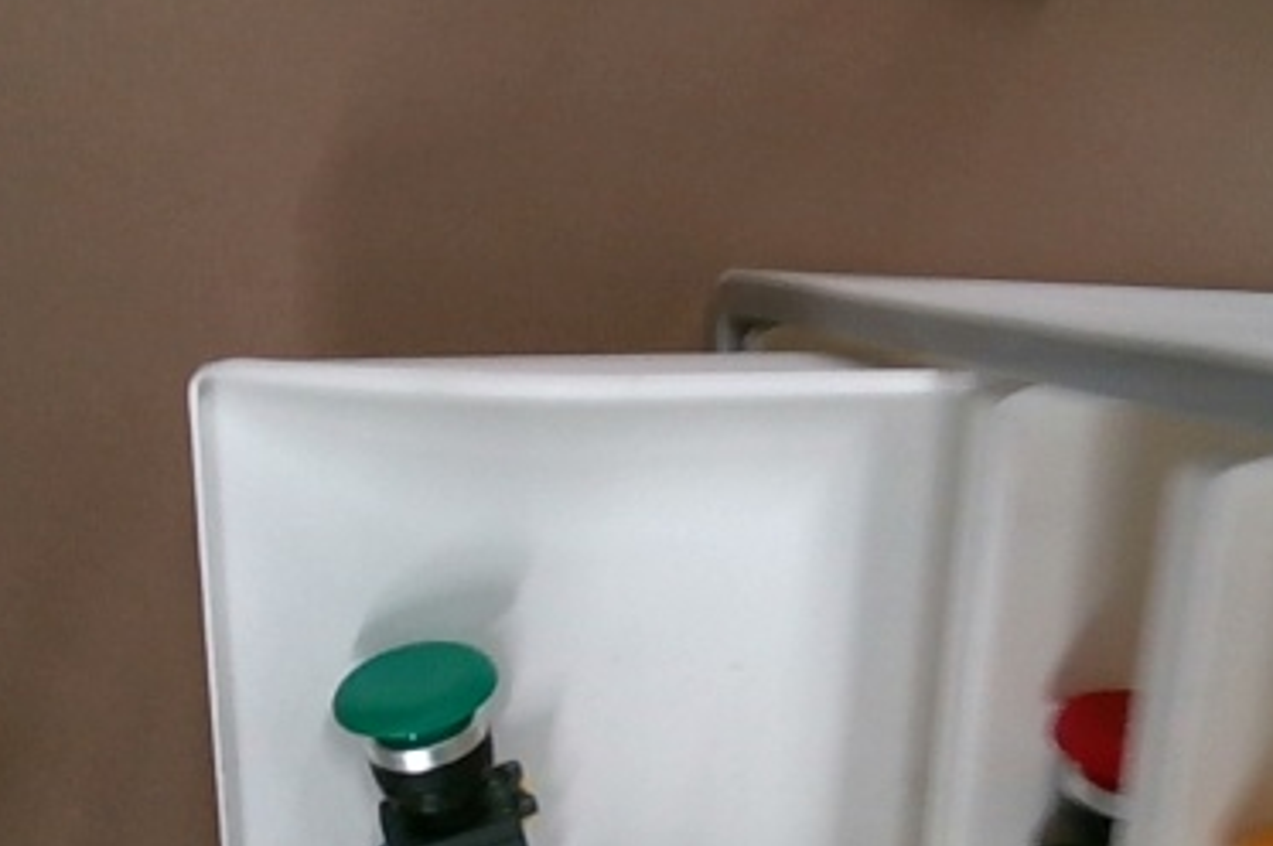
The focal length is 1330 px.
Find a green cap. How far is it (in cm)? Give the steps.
Position in the image: (414, 694)
Opposite edges: (344, 723), (494, 666)
Span in the image = sqrt((494 - 344)^2 + (723 - 666)^2) = 160 px
Real span ≈ 3.7 cm
Depth = focal length * real span / span in the image = 1330 * 3.7 / 160 = 30.8 cm
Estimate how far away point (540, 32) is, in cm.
37.6
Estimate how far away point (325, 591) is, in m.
0.308
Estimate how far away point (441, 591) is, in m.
0.320
